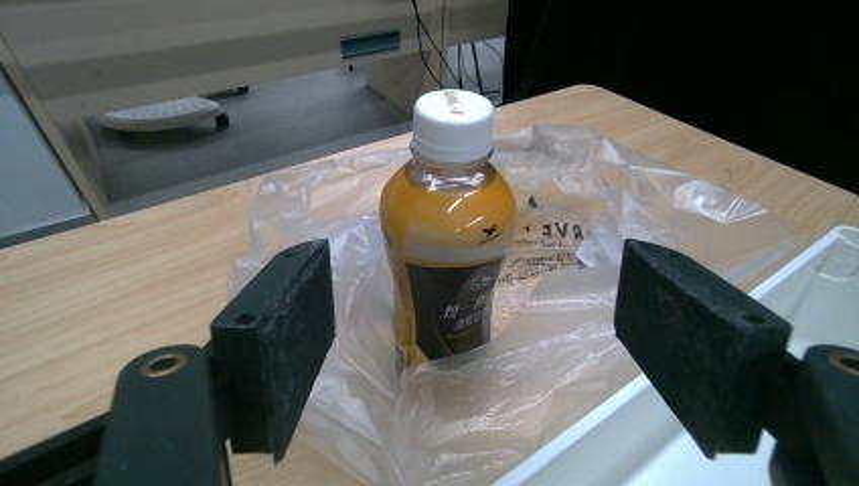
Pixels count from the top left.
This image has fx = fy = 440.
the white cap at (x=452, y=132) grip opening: 1.1 inches
